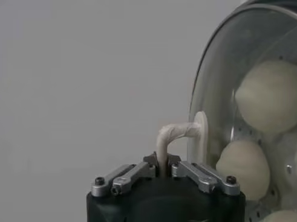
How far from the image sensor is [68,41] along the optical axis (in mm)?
450

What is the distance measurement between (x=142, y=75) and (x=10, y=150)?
1.135 feet

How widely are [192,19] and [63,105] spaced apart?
35.8 cm

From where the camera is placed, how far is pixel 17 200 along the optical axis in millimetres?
452

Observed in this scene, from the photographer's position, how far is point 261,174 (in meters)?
0.220

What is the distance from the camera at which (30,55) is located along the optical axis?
44.5 cm

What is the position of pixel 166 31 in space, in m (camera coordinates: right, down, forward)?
(0.041, -0.184, 0.461)

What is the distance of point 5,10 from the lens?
441 mm

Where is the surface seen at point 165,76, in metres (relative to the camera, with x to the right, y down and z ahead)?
(0.039, -0.079, 0.463)

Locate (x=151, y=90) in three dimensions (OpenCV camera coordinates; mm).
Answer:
(7, -48, 462)

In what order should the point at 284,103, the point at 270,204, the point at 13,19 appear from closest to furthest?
the point at 284,103 < the point at 270,204 < the point at 13,19

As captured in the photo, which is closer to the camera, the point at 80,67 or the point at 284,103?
the point at 284,103

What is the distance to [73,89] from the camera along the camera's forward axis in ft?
1.485

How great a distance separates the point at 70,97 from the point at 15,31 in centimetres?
19.0

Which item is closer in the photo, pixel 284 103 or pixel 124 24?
pixel 284 103

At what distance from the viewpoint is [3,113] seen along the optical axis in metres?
0.445

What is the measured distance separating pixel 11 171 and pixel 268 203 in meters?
0.503

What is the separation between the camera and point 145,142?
46.5 cm

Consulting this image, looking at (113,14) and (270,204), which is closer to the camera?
(270,204)

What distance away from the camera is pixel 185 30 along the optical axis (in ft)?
1.521

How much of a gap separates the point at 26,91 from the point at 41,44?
0.366ft

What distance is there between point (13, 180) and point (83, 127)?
0.200 meters

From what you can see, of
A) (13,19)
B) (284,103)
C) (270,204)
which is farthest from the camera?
(13,19)
